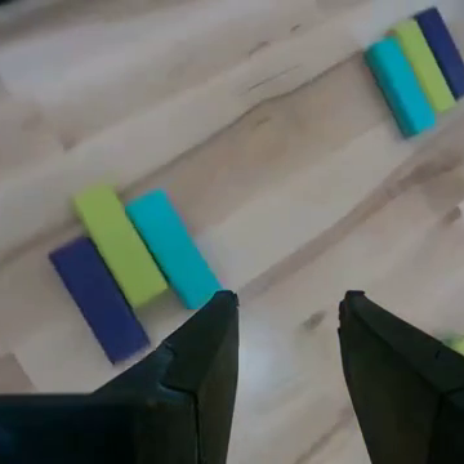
Q: Going by the picture from the wrist, should the gripper shift up or shift down to point at the cyan block at x=391, y=66?
A: Going by the hand-eye camera, the hand must shift toward the cyan block at x=391, y=66 up.
Q: In the left-right direction, how far is the cyan block at x=391, y=66 from the fingers?
A: The sideways correction needed to align the end effector with the cyan block at x=391, y=66 is 9.4 centimetres right.
Q: which way to nudge the arm for the yellow-green block at x=115, y=237, left or right
A: Horizontally, the yellow-green block at x=115, y=237 is offset from the gripper to the left.
Q: how far forward along the gripper's pointing direction is the yellow-green block at x=115, y=237 relative to the finger tips
A: For the fingertips to be even with the yellow-green block at x=115, y=237, the arm must advance 13.5 centimetres.
Q: The cyan block at x=391, y=66 — depth?
A: The distance between the lens and the cyan block at x=391, y=66 is 31.5 centimetres.
